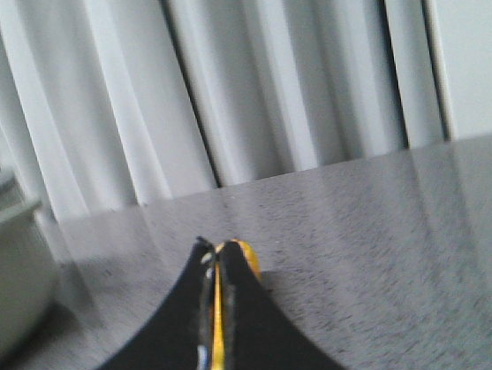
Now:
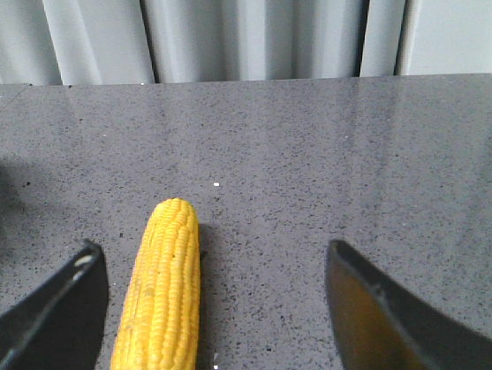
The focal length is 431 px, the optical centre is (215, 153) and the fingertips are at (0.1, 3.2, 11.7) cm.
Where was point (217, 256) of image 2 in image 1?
[282, 291]
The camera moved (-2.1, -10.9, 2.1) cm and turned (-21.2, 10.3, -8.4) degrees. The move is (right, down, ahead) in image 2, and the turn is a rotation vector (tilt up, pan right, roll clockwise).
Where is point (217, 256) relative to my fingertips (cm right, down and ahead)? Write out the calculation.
Match in image 1: (282, 291)
Lens distortion: small
Corrected for the turn = (282, 291) rotated by (21.2, -10.3, 8.4) degrees = (194, 129)
Shift in y = 129 - 256 = -127 px
Pixels from centre = 129 - 153 = -24 px
Depth = (focal length * move down - pixels from centre * move ahead) / shift = (431 * (-10.9) - (-24) * 2.1) / (-127) = (-4697.9 - (-50.4)) / (-127) = -4647.5 / (-127) = 36.6 cm
Right of the camera = (x - centre x) * depth / focal length = (217 - 215) * 36.6 / 431 = 0.2 cm
Down from the camera = (y - centre y) * depth / focal length = (256 - 153) * 36.6 / 431 = 8.7 cm
Offset = (right, down, depth) - fingertips = (0.2, 8.7, 36.6) - (0.1, 3.2, 11.7) = (0.1, 5.5, 24.9) cm
Between the fingers? no
